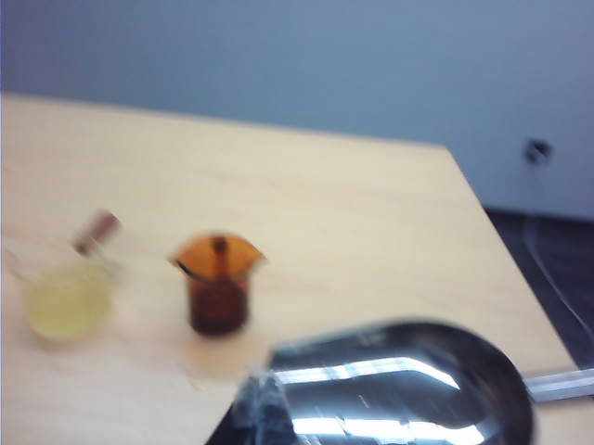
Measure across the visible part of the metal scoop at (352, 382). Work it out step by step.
Actual size ≈ 18.0 cm
Endpoints: (247, 382), (524, 382)
Size in the image = 524 − 247 = 277 px
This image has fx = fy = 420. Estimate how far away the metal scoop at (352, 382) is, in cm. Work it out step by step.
Distance from the camera = focal length × actual size / size in the image = 420 × 18.0 / 277 = 27.3 cm
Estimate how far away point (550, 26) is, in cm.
154.8
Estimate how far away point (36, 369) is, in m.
0.296
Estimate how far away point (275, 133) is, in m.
0.694
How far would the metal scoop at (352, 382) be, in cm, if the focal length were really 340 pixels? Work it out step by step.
Distance from the camera = focal length × actual size / size in the image = 340 × 18.0 / 277 = 22.1 cm
